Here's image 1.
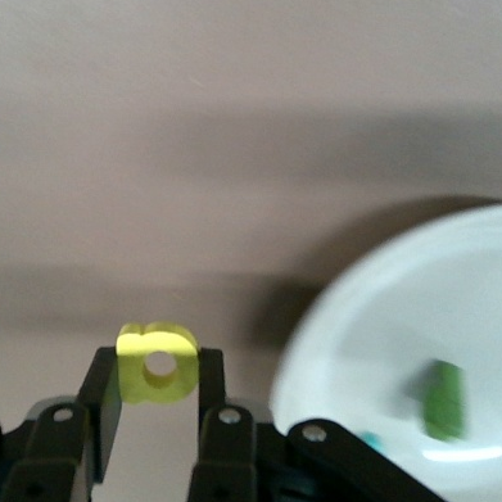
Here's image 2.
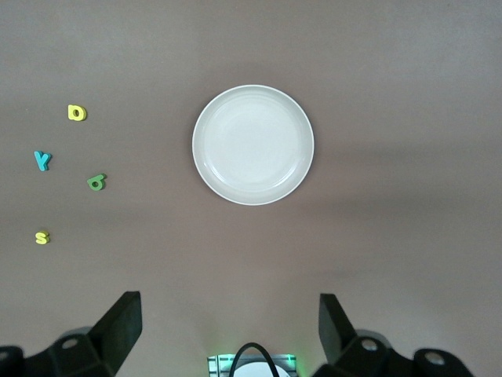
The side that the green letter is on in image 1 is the right.
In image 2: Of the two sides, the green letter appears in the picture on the left.
